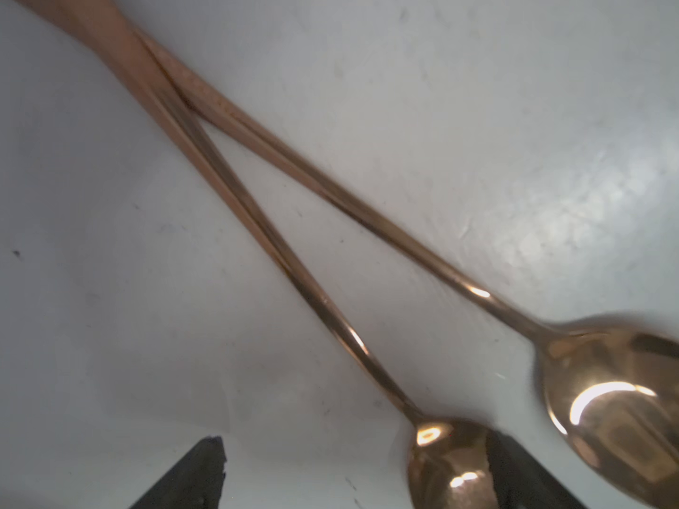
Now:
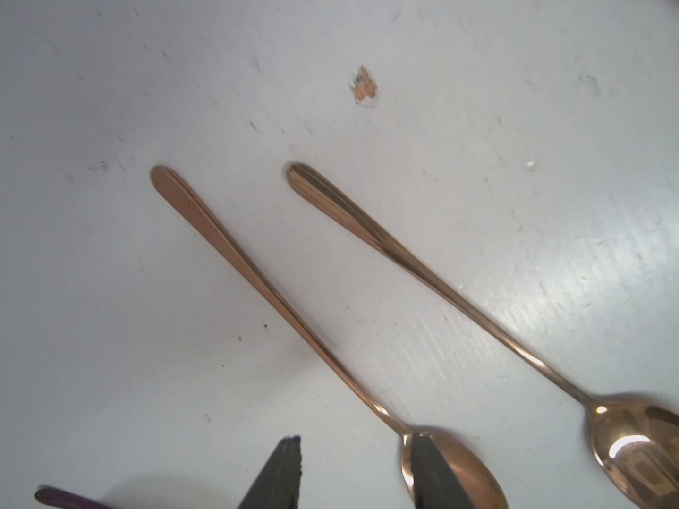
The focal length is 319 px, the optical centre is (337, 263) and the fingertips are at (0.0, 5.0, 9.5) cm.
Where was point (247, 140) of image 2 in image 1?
out of view
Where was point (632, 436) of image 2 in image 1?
[606, 383]
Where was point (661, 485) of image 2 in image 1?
[655, 464]
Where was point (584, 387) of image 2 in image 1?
[533, 314]
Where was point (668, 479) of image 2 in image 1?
[667, 451]
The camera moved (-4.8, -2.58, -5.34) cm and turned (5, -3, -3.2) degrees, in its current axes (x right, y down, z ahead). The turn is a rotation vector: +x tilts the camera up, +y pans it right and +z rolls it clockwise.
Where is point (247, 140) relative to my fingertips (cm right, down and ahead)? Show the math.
In image 1: out of view, so can't triangulate
Depth ≈ 13.1 cm
Right of the camera ≈ -3.7 cm
Down from the camera ≈ -4.8 cm
Offset = (right, down, depth) − fingertips = (-3.7, -4.8, 13.1) − (0.0, 5.0, 9.5) = (-3.7, -9.8, 3.6) cm
Would closing now pinch that exact spot? no
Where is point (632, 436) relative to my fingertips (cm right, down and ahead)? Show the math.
In image 1: (606, 383)
Lens distortion: small
With the camera's turn undone = (606, 383) rotated by (-5, 3, 3.2) degrees = (639, 440)
Disparity in x = 639 − 632 = 7 px, too small to triangulate
Depth ≈ 12.6 cm
Right of the camera ≈ 11.7 cm
Down from the camera ≈ 6.4 cm
Offset = (right, down, depth) − fingertips = (11.7, 6.4, 12.6) − (0.0, 5.0, 9.5) = (11.7, 1.4, 3.1) cm
Would closing now pinch that exact spot? no
